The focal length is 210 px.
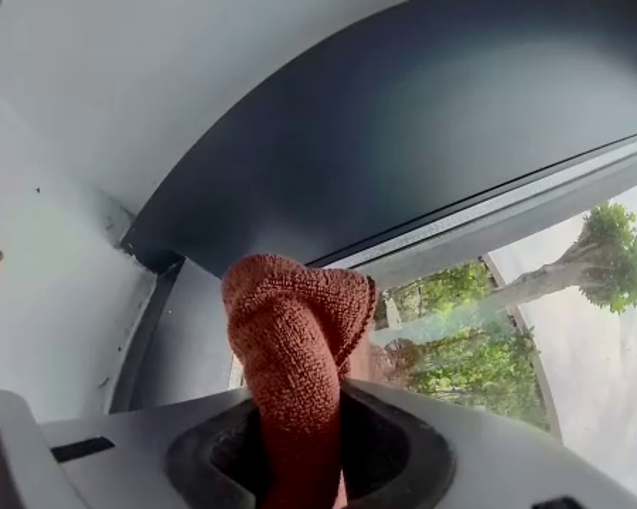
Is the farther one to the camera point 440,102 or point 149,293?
point 149,293

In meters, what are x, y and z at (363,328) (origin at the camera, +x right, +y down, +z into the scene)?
(0.021, 0.035, 0.095)

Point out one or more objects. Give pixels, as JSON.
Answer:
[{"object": "window glass", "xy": [602, 284]}]

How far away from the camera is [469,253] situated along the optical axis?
0.13m

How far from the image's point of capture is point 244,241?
0.15 meters

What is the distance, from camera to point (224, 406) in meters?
0.07

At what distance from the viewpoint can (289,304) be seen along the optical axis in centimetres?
8.4

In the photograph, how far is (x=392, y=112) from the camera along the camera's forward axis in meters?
0.10

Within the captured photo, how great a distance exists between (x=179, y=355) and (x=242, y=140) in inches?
5.57

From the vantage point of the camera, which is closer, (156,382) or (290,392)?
(290,392)

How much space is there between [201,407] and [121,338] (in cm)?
12.9

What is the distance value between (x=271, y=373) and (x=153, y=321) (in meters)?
0.11

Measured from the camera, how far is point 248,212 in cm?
13.8

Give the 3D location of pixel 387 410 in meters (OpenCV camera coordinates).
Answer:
(0.025, 0.056, 0.064)

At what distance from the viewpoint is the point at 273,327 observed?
0.08m

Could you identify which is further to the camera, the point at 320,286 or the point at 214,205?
the point at 214,205

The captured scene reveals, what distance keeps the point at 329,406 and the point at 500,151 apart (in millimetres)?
162

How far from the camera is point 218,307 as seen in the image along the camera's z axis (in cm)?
16.5
